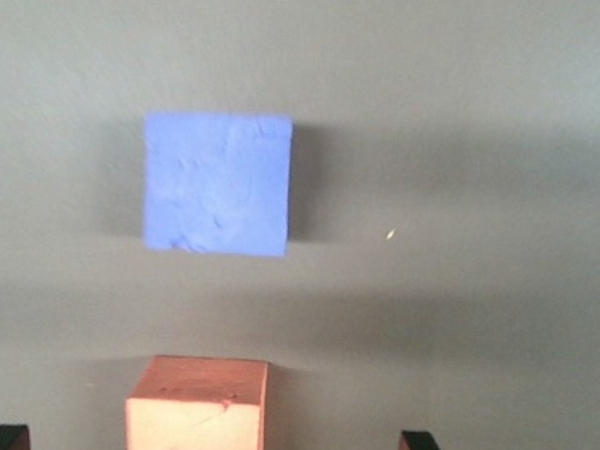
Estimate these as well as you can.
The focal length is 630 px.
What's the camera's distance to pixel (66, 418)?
0.340 metres
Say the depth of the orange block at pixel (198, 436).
0.282 metres
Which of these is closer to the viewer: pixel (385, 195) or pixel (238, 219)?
pixel (238, 219)
